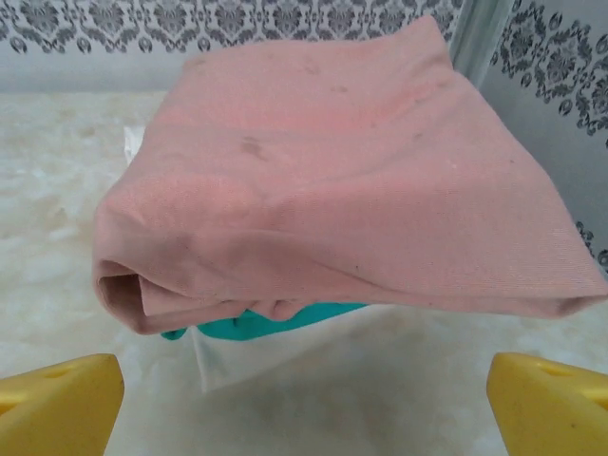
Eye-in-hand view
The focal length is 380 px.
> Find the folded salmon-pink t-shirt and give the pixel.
(332, 190)
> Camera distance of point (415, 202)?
149mm
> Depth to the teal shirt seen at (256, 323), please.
174mm
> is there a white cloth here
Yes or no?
Yes
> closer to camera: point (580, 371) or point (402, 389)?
Point (580, 371)
